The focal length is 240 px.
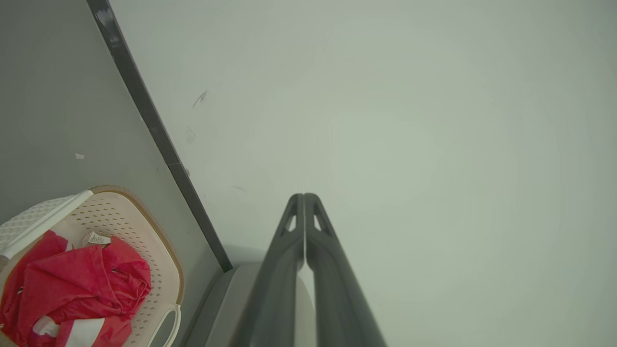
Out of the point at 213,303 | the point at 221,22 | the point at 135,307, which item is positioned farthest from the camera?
the point at 213,303

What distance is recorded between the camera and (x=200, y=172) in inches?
25.79

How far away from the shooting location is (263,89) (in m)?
0.523

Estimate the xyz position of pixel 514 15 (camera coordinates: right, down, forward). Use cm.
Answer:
(36.4, -27.2, 39.5)

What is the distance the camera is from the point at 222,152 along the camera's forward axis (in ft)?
2.020

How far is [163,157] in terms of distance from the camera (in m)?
0.636

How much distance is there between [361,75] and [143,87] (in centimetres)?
50.4

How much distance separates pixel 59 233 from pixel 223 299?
0.442m

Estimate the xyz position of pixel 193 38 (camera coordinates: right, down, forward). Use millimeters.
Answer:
(-243, -270, 483)

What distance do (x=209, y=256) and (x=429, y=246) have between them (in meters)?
0.703

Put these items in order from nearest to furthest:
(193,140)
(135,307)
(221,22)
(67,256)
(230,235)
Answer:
(67,256) < (135,307) < (221,22) < (193,140) < (230,235)

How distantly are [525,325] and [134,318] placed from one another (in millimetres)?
1230

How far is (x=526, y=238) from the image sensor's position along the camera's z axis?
24.87 inches

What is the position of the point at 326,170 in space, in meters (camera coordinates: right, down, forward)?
(0.044, 0.009, 0.608)

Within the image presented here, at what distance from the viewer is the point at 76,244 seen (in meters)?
0.395

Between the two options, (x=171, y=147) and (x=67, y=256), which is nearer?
(x=67, y=256)

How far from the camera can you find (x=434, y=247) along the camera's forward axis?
0.689 meters

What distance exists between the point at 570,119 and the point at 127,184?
3.205 feet

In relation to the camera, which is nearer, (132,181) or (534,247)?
(132,181)

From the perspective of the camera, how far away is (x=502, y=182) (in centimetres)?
56.1

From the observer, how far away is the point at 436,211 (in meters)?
0.628

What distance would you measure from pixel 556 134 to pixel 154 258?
0.879 metres
